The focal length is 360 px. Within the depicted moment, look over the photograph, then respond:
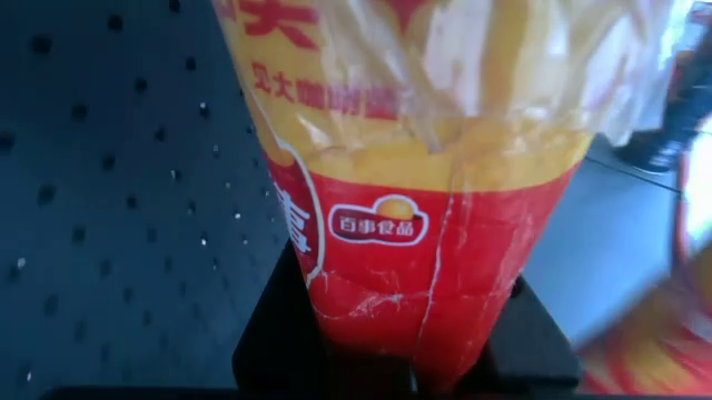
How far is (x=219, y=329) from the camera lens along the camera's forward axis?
274 millimetres

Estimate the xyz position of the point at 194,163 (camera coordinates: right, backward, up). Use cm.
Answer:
(-8.4, -18.7, 2.1)

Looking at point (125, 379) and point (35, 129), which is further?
point (125, 379)

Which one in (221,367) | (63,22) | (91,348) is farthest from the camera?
(221,367)

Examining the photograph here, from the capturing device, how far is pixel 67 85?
12.5 centimetres

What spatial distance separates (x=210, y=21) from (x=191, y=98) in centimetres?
3.5

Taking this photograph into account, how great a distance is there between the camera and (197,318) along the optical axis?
24.5 centimetres

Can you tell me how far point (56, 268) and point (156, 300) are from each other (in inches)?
2.52

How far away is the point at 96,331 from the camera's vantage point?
0.594 feet

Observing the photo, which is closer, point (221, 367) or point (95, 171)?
point (95, 171)

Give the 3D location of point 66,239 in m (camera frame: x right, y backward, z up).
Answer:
(-0.120, -0.149, -0.014)

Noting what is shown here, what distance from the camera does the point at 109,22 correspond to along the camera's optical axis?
12.8 centimetres

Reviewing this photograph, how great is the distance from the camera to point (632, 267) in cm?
36.5

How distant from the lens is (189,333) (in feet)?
0.806

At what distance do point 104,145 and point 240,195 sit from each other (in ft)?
0.298

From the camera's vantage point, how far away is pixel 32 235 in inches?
5.41

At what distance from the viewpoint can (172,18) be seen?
14.5 centimetres

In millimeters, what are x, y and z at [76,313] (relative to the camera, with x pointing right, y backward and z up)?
(-131, -168, -51)

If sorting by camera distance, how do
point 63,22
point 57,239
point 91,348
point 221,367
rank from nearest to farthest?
1. point 63,22
2. point 57,239
3. point 91,348
4. point 221,367

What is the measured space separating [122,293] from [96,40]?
0.122 m

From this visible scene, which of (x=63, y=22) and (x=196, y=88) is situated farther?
(x=196, y=88)

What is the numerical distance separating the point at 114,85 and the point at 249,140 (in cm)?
8.2

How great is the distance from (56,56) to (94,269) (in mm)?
94
